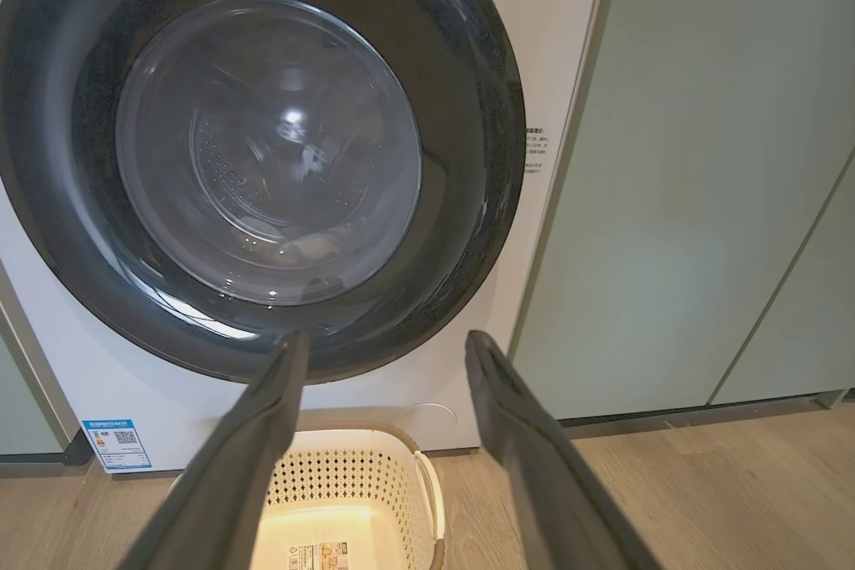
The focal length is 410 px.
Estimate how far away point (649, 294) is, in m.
0.543
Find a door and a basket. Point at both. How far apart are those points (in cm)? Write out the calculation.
Door: at (51, 204), depth ≈ 36.4 cm
Basket: at (357, 486), depth ≈ 58.9 cm
Difference across the image ≈ 45.4 cm
Depth difference = 58.9 - 36.4 = 22.5 cm
Straight-line distance = √(difference across the image² + depth difference²) = √(45.4² + 22.5²) = 50.7 cm
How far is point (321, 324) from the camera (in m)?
0.473
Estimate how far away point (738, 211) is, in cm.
49.3
